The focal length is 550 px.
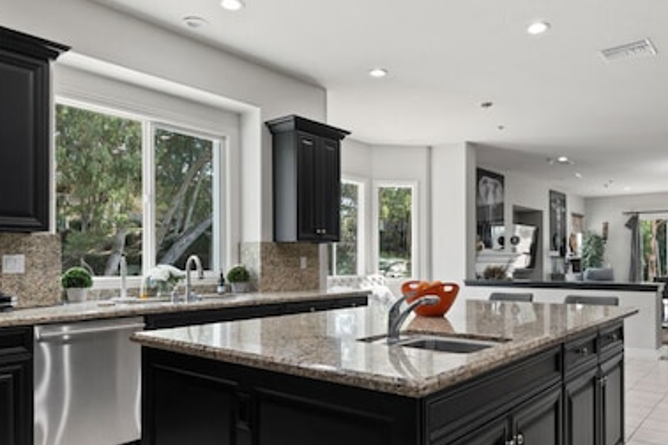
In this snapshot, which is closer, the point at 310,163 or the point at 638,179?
the point at 310,163

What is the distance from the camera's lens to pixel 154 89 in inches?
174

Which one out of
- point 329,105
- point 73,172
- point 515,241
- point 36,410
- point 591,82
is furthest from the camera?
point 515,241

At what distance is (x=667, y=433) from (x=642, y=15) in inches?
111

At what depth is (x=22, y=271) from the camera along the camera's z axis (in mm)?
3506

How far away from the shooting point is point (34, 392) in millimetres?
2972

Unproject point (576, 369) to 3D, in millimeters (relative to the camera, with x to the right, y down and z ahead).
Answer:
(1052, 637, 2254)

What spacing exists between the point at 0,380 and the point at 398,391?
2.39 metres

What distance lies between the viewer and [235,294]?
15.1 feet

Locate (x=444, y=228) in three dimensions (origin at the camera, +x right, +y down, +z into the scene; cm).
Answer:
(159, 9, 771)

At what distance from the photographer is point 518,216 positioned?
10.5m

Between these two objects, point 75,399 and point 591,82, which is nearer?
point 75,399

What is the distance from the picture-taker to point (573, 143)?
7.51m

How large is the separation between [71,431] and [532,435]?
2.53 metres

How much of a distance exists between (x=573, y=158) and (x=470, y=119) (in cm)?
307

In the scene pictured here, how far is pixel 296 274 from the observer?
5.16m

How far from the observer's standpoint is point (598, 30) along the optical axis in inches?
152

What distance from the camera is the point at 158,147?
461 centimetres

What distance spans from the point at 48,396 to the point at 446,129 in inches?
209

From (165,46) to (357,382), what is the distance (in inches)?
136

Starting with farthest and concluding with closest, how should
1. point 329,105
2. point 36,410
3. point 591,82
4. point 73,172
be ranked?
point 329,105 > point 591,82 > point 73,172 > point 36,410

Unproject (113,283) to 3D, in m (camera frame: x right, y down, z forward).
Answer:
(-1.59, 0.46, 4.16)

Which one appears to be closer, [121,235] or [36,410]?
[36,410]
